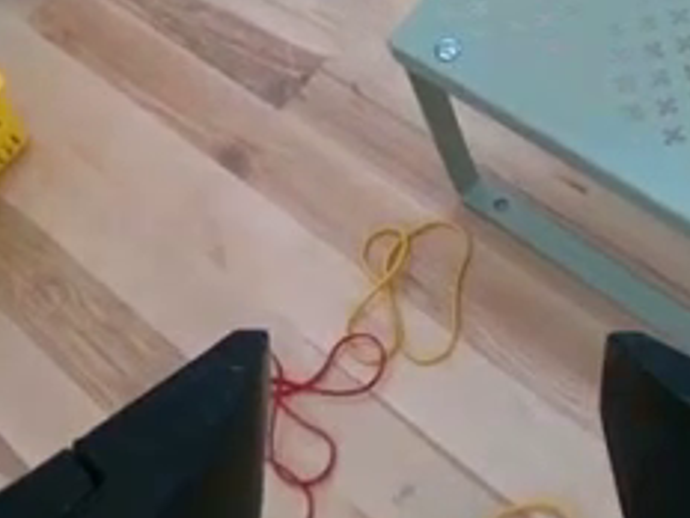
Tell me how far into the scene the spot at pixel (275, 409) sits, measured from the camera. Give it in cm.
about 45.9 cm
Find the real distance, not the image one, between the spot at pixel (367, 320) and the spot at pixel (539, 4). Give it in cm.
about 18.0 cm
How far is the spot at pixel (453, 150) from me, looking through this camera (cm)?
about 43.7 cm
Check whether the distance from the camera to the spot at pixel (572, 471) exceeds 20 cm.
yes
